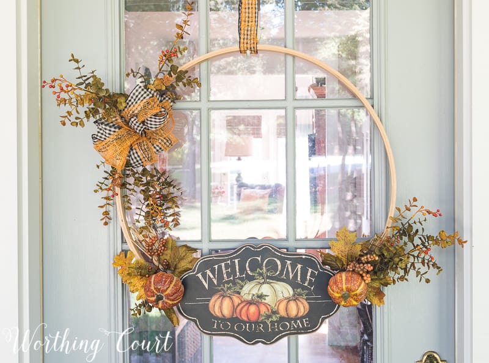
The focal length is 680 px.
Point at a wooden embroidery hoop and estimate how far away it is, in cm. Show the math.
Position in the image: (313, 62)
Edge pixels: (118, 189), (367, 101)
Size in the image = √((367 - 118)² + (189 - 101)²) = 264 px
True size ≈ 57.2 cm
Depth = focal length × true size / size in the image = 680 × 57.2 / 264 = 147.3 cm
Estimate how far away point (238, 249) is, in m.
1.51
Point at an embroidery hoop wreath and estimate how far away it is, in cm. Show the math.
Position in the image: (345, 250)
Edge pixels: (184, 64), (428, 282)
Size in the image = √((428 - 184)² + (282 - 64)²) = 327 px
True size ≈ 70.4 cm
Depth = focal length × true size / size in the image = 680 × 70.4 / 327 = 146.4 cm
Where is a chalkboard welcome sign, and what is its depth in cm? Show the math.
Position in the image: (258, 294)
Edge pixels: (183, 295), (326, 293)
Size in the image = √((326 - 183)² + (295 - 293)²) = 143 px
True size ≈ 31.5 cm
Depth = focal length × true size / size in the image = 680 × 31.5 / 143 = 149.8 cm
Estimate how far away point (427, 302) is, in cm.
153.3
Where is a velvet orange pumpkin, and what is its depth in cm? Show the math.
Position in the image: (164, 290)
Edge pixels: (144, 288), (183, 292)
Size in the image = √((183 - 144)² + (292 - 288)²) = 39 px
True size ≈ 8.2 cm
Depth = focal length × true size / size in the image = 680 × 8.2 / 39 = 143.0 cm
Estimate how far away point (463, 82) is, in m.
1.47
